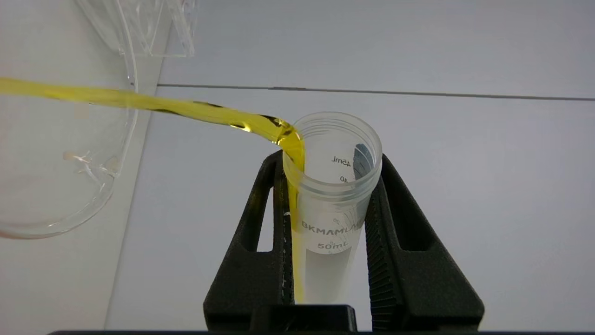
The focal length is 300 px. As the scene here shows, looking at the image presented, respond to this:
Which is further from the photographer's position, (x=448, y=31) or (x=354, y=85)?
(x=448, y=31)

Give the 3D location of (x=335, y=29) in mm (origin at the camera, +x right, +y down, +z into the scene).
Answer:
(51, -203, 431)

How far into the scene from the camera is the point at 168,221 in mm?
321

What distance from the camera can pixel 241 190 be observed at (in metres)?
0.338

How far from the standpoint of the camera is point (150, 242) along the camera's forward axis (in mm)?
312

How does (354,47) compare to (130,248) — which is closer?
(130,248)

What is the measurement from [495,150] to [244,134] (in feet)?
1.008

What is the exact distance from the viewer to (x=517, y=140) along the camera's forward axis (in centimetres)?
37.3

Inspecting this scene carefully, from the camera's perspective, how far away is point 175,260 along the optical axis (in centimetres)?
30.6

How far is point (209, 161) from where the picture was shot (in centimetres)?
34.8

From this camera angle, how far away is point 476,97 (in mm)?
395

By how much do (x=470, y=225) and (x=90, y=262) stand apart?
37.9 centimetres

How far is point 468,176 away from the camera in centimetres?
35.7

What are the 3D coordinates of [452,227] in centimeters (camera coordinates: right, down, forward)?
(17.1, 6.2, 33.5)

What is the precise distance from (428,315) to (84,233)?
0.269 meters

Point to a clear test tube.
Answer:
(327,204)

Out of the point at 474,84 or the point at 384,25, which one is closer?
the point at 474,84

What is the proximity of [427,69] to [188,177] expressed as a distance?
13.30 inches
